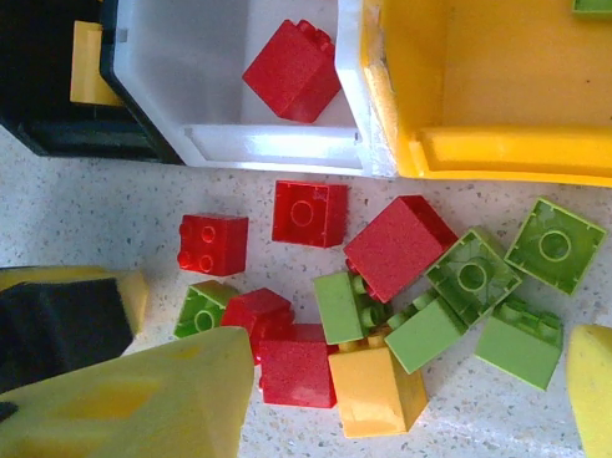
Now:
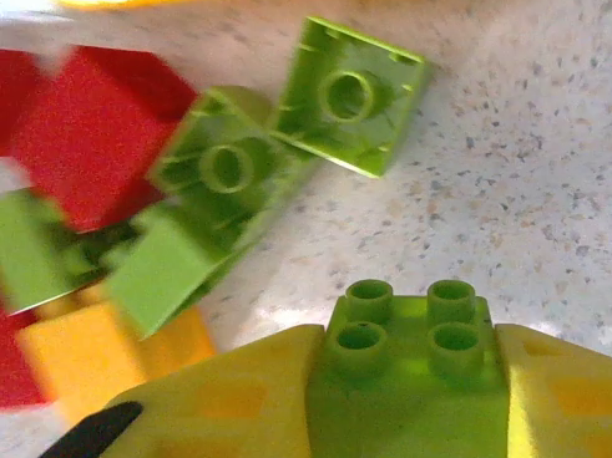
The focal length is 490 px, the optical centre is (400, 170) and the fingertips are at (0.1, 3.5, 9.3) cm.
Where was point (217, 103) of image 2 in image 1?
[471, 238]
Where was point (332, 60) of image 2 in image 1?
[549, 223]
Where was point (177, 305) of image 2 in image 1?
[431, 356]
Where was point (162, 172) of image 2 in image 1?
[428, 273]
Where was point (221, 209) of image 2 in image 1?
[460, 301]
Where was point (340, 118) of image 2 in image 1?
[548, 257]
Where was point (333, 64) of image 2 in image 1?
[549, 226]
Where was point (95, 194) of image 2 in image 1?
[391, 280]
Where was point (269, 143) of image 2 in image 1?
[503, 266]
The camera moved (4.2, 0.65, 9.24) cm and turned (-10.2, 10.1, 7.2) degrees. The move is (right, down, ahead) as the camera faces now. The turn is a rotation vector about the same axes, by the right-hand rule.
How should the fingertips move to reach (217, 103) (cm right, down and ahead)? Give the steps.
In image 1: (471, 238)
Lens distortion: small
With the camera's turn undone = (471, 238) rotated by (10.2, -10.1, -7.2) degrees = (386, 146)
Disparity in x = 386 - 217 = 169 px
Pixels from centre = 386 - 400 = -14 px
Depth = (focal length · move right - pixels from centre · move ahead) / disparity = (490 · 4.2 - (-14) · 9.24) / 169 = (2058 - (-129.36)) / 169 = 2187.36 / 169 = 12.9 cm
Right of the camera = (x - centre x) · depth / focal length = (217 - 400) · 12.9 / 490 = -4.8 cm
Down from the camera = (y - centre y) · depth / focal length = (103 - 170) · 12.9 / 490 = -1.8 cm
From the fingertips = (right, down, depth) - fingertips = (-4.8, -1.8, 12.9) - (0.1, 3.5, 9.3) = (-4.9, -5.3, 3.6) cm
Between the fingers? no
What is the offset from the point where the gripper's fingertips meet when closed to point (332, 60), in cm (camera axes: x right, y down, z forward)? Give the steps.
In image 1: (549, 223)
Lens distortion: small
With the camera's turn undone = (549, 223) rotated by (10.2, -10.1, -7.2) degrees = (458, 122)
Disparity in x = 458 - 332 = 126 px
Pixels from centre = 458 - 400 = 58 px
Depth = (focal length · move right - pixels from centre · move ahead) / disparity = (490 · 4.2 - 58 · 9.24) / 126 = (2058 - 535.92) / 126 = 1522.08 / 126 = 12.1 cm
Right of the camera = (x - centre x) · depth / focal length = (332 - 400) · 12.1 / 490 = -1.7 cm
Down from the camera = (y - centre y) · depth / focal length = (60 - 170) · 12.1 / 490 = -2.7 cm
From the fingertips = (right, down, depth) - fingertips = (-1.7, -2.7, 12.1) - (0.1, 3.5, 9.3) = (-1.8, -6.2, 2.8) cm
Between the fingers? no
